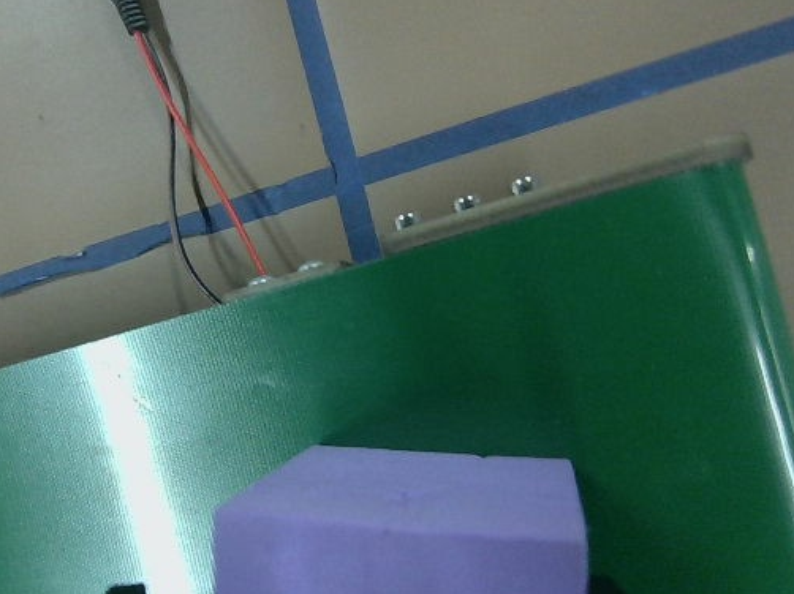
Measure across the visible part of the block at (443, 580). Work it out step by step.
True span ~ 6.3 cm
Opposite edges: (215, 580), (589, 580)
Apparent span = 589 - 215 = 374 px
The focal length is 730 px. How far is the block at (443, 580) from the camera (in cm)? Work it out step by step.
Depth = focal length * true span / apparent span = 730 * 6.3 / 374 = 12.3 cm
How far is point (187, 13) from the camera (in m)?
0.266
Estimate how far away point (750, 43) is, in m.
0.212
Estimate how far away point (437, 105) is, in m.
0.240
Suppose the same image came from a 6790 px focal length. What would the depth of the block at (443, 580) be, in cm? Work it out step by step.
Depth = focal length * true span / apparent span = 6790 * 6.3 / 374 = 114.4 cm
